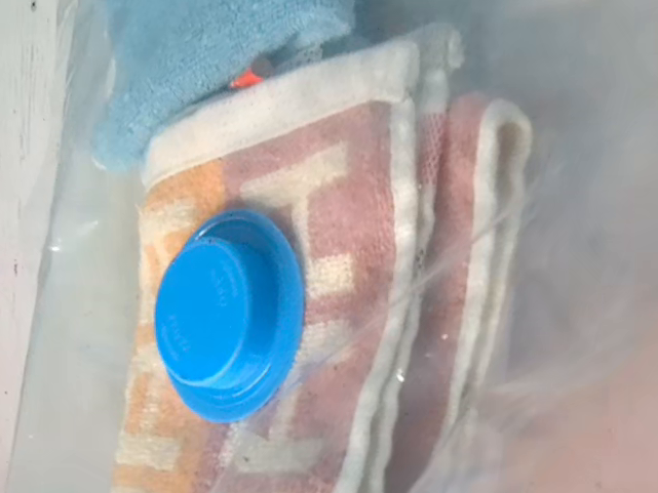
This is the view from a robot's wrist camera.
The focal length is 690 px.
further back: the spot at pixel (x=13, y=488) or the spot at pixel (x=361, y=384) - the spot at pixel (x=13, y=488)
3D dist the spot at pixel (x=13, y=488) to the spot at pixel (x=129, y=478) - 24.8 cm
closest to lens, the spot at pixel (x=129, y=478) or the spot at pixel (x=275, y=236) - the spot at pixel (x=275, y=236)
